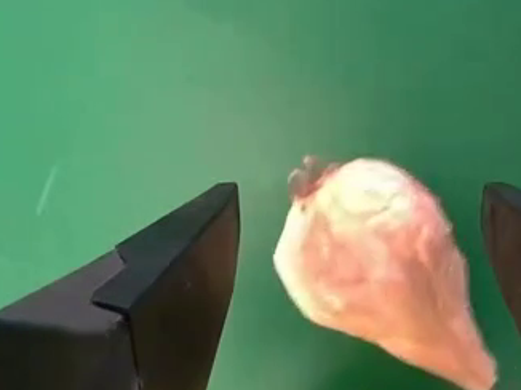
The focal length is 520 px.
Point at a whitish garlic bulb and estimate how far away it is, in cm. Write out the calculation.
Position in the image: (368, 256)
Endpoints: (365, 340), (431, 194)
Size in the image = √((431 − 365)² + (340 − 194)²) = 160 px
Real size ≈ 3.4 cm
Distance = focal length × real size / size in the image = 520 × 3.4 / 160 = 11.1 cm
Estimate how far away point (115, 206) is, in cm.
15.5
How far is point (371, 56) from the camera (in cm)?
15.4
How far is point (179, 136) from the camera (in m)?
0.156
